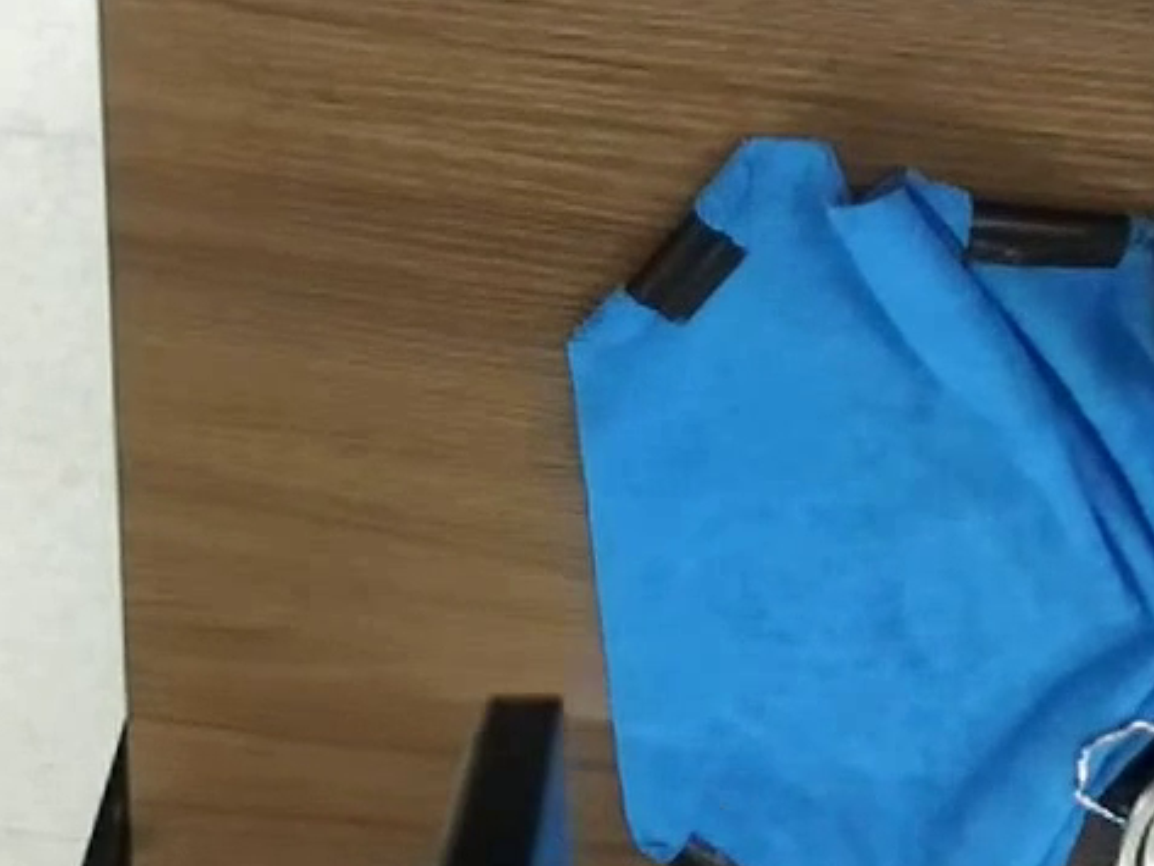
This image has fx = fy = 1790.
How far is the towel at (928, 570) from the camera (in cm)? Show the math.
True size ≈ 21.8 cm
Endpoints: (644, 281), (1092, 737)
Apparent size = sqrt((1092 - 644)^2 + (737 - 281)^2) = 639 px
Distance = focal length * true size / apparent size = 1790 * 21.8 / 639 = 61.1 cm
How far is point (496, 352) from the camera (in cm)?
57.4
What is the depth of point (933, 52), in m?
0.520
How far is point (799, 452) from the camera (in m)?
0.575
